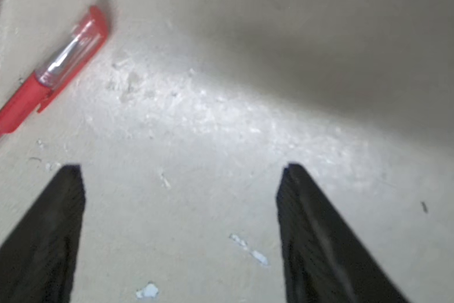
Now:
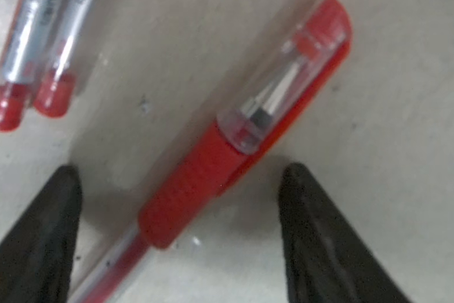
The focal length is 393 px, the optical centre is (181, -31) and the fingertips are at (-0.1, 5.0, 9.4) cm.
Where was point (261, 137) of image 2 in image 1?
[58, 80]
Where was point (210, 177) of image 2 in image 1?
[30, 99]
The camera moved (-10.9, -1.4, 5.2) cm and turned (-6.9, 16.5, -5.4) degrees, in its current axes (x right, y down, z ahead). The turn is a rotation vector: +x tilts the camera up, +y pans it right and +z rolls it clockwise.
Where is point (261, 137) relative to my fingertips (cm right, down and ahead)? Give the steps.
In image 1: (58, 80)
Lens distortion: small
Without the rotation = (58, 80) rotated by (6.9, -16.5, 5.4) degrees = (-87, 24)
Parallax in x = -87 - 261 = -348 px
Pixels from centre = -87 - 181 = -268 px
Depth = (focal length × move right - pixels from centre × move ahead) / parallax = (393 × (-10.9) - (-268) × 5.2) / (-348) = (-4283.7 - (-1393.6)) / (-348) = -2890.1 / (-348) = 8.3 cm
Right of the camera ≈ 1.7 cm
Down from the camera ≈ 3.3 cm
From the fingertips = (right, down, depth) - fingertips = (1.7, 3.3, 8.3) - (-0.1, 5.0, 9.4) = (1.8, -1.7, -1.1) cm
Between the fingers? no
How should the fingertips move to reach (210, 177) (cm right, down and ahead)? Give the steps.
In image 1: (30, 99)
Lens distortion: small
Without the rotation = (30, 99) rotated by (6.9, -16.5, 5.4) degrees = (-124, 44)
Parallax in x = -124 - 210 = -334 px
Pixels from centre = -124 - 181 = -305 px
Depth = (focal length × move right - pixels from centre × move ahead) / parallax = (393 × (-10.9) - (-305) × 5.2) / (-334) = (-4283.7 - (-1586)) / (-334) = -2697.7 / (-334) = 8.1 cm
Right of the camera ≈ 0.6 cm
Down from the camera ≈ 4.0 cm
From the fingertips = (right, down, depth) - fingertips = (0.6, 4.0, 8.1) - (-0.1, 5.0, 9.4) = (0.7, -1.0, -1.3) cm
Between the fingers? maybe
